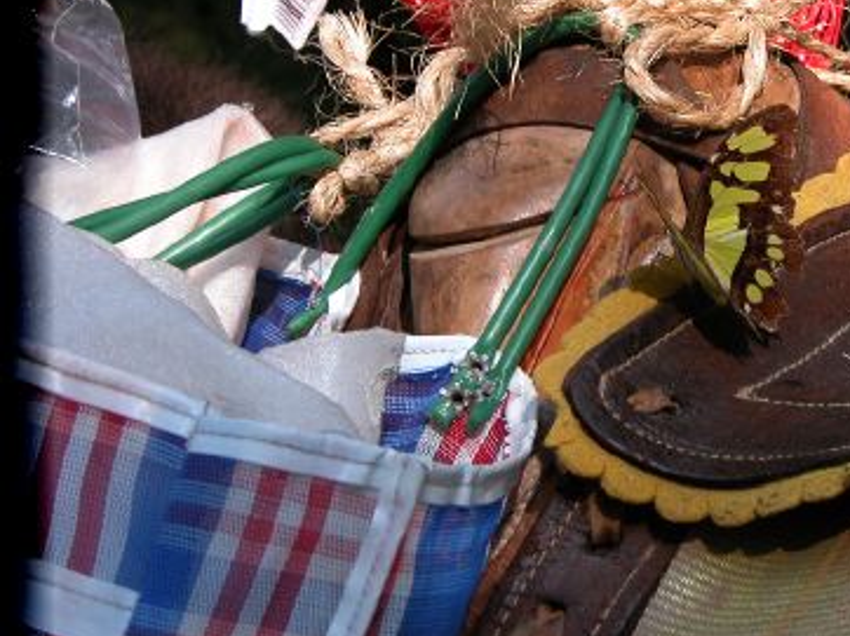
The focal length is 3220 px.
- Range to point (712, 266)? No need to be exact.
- 1.3 m
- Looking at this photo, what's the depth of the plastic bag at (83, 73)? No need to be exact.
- 1.4 m
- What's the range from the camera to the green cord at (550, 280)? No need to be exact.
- 1.3 m
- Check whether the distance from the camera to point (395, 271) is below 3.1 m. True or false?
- True
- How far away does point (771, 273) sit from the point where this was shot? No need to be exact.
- 1.3 m
